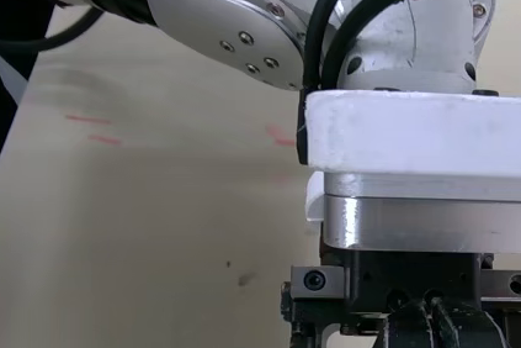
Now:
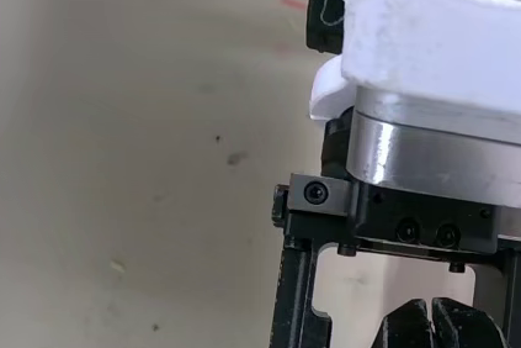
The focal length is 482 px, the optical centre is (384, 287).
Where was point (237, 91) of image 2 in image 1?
[241, 221]
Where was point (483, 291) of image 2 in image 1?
out of view
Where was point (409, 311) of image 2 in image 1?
on the gripper
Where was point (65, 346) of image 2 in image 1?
out of view
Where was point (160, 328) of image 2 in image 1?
out of view
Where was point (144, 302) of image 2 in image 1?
out of view
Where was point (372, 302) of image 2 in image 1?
out of view
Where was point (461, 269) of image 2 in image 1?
hidden
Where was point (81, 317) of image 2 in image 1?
out of view
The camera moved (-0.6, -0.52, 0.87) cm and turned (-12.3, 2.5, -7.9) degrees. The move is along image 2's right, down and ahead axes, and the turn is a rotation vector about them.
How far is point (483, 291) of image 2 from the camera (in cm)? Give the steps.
In image 1: out of view, so can't triangulate
Depth ≈ 14.3 cm
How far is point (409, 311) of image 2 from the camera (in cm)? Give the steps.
In image 1: it moves with the camera, so can't triangulate
Depth ≈ 9.4 cm
